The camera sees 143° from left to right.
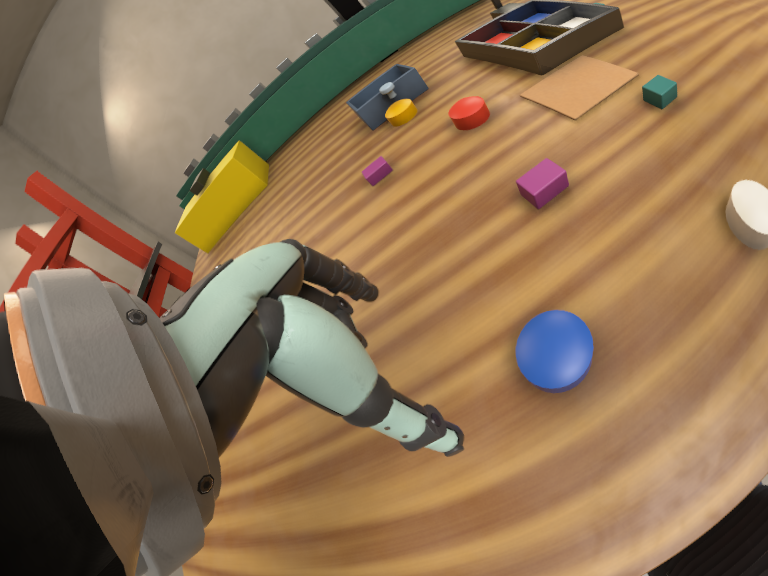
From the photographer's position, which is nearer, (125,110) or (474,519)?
(474,519)

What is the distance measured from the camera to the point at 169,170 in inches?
85.00

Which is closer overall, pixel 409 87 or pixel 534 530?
pixel 534 530

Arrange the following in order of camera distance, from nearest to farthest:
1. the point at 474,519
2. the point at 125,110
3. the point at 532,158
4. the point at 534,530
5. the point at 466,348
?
the point at 534,530, the point at 474,519, the point at 466,348, the point at 532,158, the point at 125,110

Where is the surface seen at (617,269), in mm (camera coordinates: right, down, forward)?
(184, -15, 195)

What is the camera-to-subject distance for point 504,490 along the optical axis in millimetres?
175

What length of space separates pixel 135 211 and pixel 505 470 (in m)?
3.375

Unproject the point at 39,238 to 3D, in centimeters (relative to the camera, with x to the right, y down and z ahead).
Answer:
(-150.0, -21.5, 71.5)

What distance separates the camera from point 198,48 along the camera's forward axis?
155.9 cm

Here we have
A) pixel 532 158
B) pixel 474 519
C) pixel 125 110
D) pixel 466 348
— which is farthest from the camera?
pixel 125 110

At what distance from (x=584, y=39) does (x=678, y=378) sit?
1.628 ft

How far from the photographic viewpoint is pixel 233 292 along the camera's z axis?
0.231ft

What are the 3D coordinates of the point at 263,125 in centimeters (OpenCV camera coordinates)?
(-37.0, -49.9, 80.5)

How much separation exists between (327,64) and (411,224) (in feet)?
2.366

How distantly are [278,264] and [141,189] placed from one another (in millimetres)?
3169

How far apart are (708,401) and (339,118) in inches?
33.28

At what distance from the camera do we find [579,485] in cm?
14.6

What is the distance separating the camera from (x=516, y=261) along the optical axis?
255mm

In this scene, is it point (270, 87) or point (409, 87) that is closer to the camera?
point (409, 87)

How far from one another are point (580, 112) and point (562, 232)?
17.9 cm

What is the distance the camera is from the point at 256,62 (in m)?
1.825

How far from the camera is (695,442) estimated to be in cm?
10.7

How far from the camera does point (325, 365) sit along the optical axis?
0.077 metres
